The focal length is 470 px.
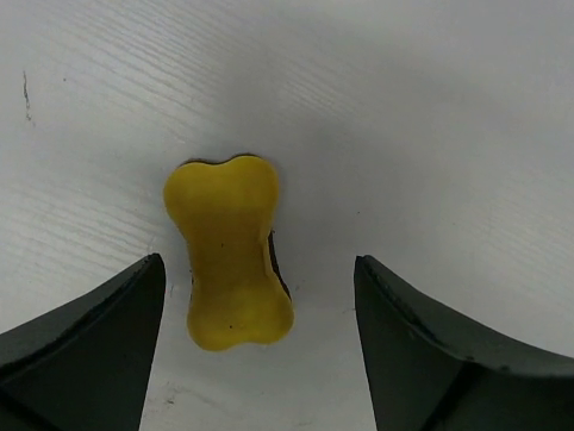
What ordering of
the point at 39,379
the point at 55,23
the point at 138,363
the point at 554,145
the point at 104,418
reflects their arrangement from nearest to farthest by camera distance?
the point at 39,379 → the point at 104,418 → the point at 138,363 → the point at 55,23 → the point at 554,145

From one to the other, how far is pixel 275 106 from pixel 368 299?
8.6 cm

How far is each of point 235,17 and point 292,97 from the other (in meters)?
0.035

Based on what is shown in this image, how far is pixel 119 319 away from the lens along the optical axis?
106mm

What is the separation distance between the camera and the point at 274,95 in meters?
0.177

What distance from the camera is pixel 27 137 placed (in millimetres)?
173

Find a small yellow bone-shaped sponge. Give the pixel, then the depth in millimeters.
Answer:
[229, 251], 166 millimeters

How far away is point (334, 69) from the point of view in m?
0.176

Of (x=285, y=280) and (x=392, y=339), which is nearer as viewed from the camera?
(x=392, y=339)

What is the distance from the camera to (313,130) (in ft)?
0.595

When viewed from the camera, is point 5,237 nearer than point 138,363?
No

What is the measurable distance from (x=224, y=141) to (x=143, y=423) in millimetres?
130

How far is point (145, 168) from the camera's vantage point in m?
0.180

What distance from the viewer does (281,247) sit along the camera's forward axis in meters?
0.191

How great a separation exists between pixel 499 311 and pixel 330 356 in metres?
0.077

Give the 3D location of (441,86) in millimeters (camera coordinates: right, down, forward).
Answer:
(60, -50, 181)

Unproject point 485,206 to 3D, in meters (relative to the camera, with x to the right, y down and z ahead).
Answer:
(0.082, -0.004, 0.195)

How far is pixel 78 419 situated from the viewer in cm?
8.4
